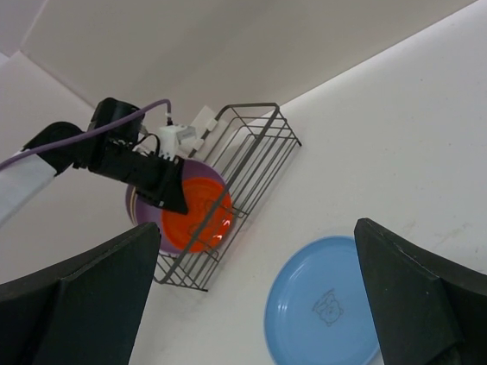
The horizontal offset in the image from the tool tip to the blue plate located at (321, 337) is 0.07 m right.
The axial distance from the jaws to the blue plate located at (321, 337) is 0.05 m.
